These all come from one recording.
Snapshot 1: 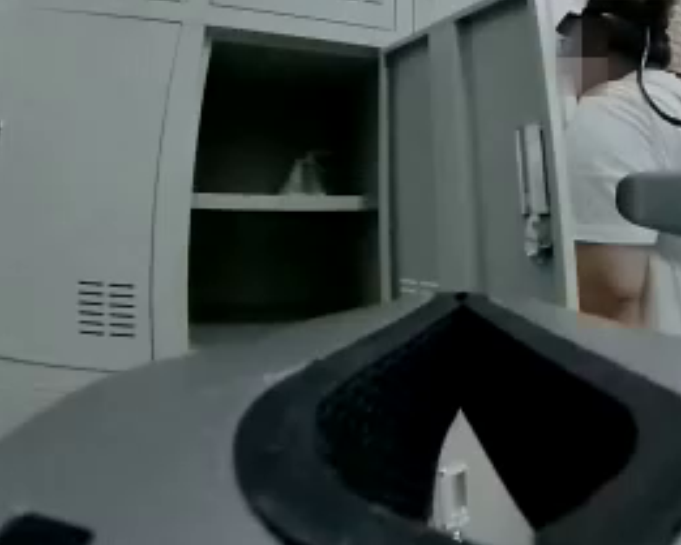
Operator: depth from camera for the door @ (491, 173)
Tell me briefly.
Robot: Estimated at 0.384 metres.
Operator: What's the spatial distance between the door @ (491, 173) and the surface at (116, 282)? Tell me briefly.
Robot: About 0.437 metres apart.
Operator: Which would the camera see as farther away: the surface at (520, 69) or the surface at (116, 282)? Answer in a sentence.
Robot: The surface at (116, 282) is further away.
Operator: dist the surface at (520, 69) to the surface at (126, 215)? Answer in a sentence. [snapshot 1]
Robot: The distance is about 0.464 metres.
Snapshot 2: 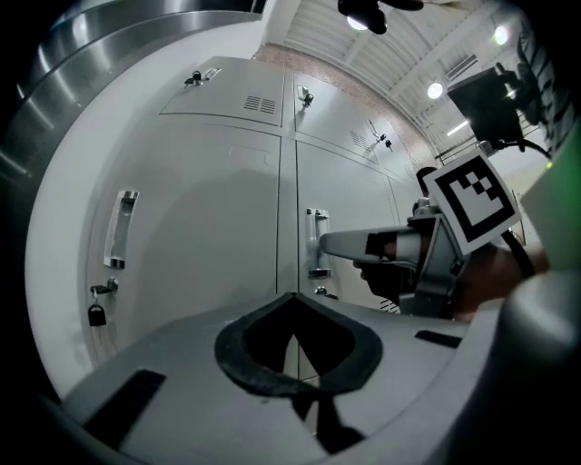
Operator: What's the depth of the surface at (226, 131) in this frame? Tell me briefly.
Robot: Somewhere near 0.201 metres.
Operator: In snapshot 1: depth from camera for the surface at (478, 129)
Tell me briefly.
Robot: 0.389 metres or so.
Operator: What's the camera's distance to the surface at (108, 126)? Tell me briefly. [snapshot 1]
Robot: Roughly 0.433 metres from the viewpoint.
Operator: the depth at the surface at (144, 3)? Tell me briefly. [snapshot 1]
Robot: Roughly 0.424 metres.
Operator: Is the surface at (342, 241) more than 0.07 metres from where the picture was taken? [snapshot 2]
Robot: Yes.
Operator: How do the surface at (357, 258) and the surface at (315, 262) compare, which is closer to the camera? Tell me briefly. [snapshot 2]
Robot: Should be the surface at (357, 258).
